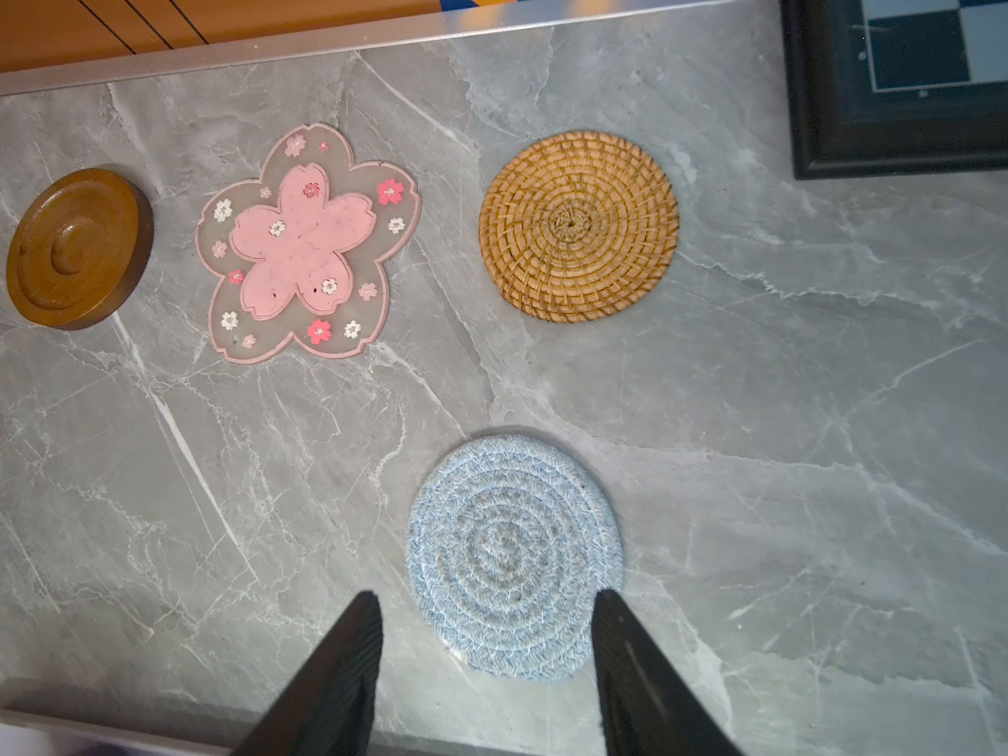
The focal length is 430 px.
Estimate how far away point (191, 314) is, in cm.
27.7
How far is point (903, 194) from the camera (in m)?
0.211
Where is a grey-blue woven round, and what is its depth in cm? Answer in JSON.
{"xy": [514, 548], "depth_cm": 20.8}
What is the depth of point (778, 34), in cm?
24.0
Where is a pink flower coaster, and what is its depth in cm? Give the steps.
Pixel: (299, 233)
Edge pixels: (262, 360), (337, 131)
Apparent size = √((337 - 262)² + (360 - 131)²) = 241 px
True size ≈ 14.8 cm
Distance = focal length × true size / apparent size = 430 × 14.8 / 241 = 26.4 cm
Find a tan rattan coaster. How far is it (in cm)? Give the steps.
Pixel: (578, 217)
Edge pixels: (484, 257), (673, 195)
Apparent size = √((673 - 484)² + (257 - 195)²) = 199 px
True size ≈ 10.5 cm
Distance = focal length × true size / apparent size = 430 × 10.5 / 199 = 22.7 cm
